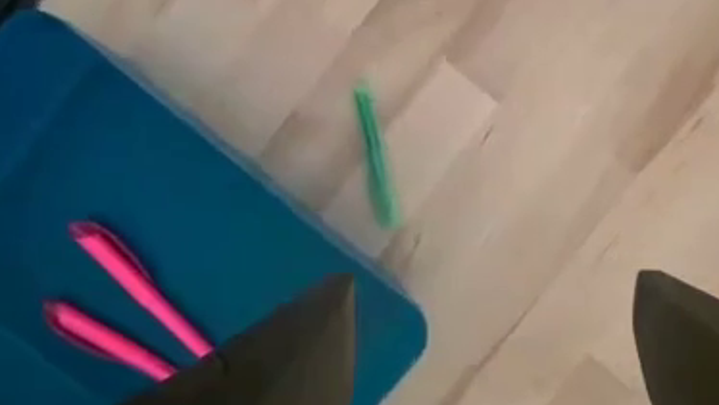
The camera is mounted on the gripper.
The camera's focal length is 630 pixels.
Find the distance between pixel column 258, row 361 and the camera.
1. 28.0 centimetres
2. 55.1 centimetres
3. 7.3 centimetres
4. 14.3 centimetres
3
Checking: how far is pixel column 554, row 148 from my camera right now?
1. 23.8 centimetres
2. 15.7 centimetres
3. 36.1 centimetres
3
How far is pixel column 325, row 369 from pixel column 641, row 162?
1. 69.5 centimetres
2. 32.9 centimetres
2
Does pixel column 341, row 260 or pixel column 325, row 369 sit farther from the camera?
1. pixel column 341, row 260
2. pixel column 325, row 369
1
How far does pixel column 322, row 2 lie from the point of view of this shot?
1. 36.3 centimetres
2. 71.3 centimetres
1
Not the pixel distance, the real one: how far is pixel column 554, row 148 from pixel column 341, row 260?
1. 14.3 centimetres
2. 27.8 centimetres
1
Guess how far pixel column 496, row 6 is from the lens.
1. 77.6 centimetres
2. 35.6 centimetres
2
